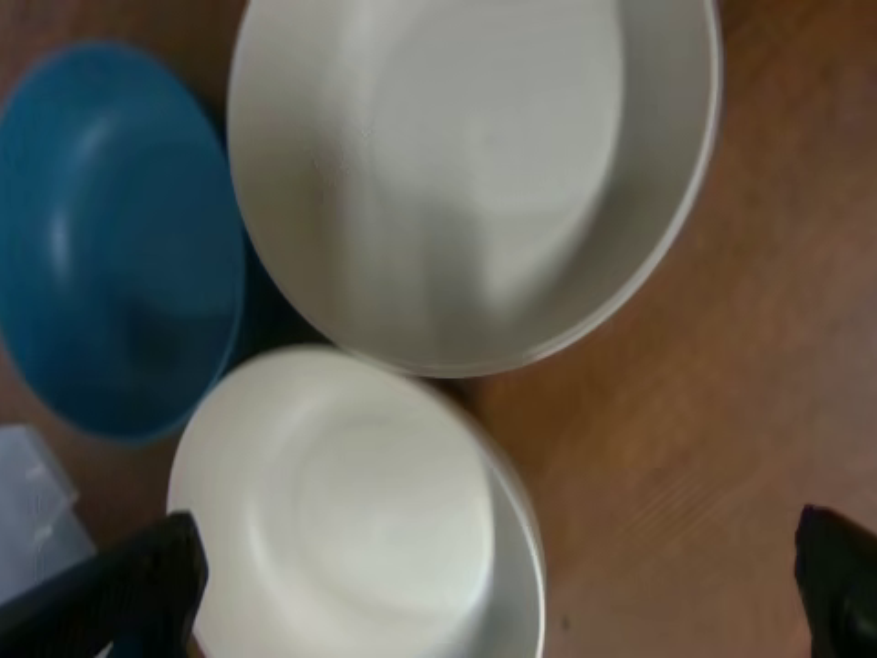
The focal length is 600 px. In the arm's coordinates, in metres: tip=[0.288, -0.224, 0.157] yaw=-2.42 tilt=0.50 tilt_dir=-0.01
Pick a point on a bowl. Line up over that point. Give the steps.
Bowl: at (110, 222)
Spot straight below the gripper: (641, 374)
Error right in the picture ≈ -0.314 m
Error up in the picture ≈ 0.070 m
Picture right, in the arm's axes = (cos(yaw), sin(yaw)) = (cos(-2.42), sin(-2.42)) = (-0.751, -0.661)
Picture up, in the arm's axes = (-sin(yaw), cos(yaw)) = (0.661, -0.751)
Move = error right * picture right + error up * picture up = -0.314 * (-0.751, -0.661) + 0.070 * (0.661, -0.751) = (0.282, 0.155) m
New position = tip + move = (0.288, -0.224) + (0.282, 0.155) = (0.570, -0.069) m
Distance to move = sqrt(0.282^2 + 0.155^2) = 0.322 m
Already lined up (within 0.02 m)? 0.322 >= 0.02, so no
